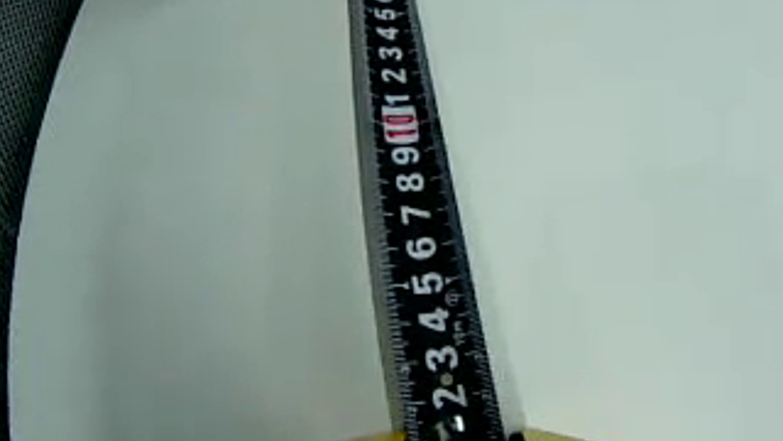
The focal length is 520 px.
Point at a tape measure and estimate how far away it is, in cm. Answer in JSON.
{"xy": [424, 300], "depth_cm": 12.9}
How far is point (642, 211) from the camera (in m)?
0.152
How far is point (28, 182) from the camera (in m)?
0.166
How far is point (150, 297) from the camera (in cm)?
14.4
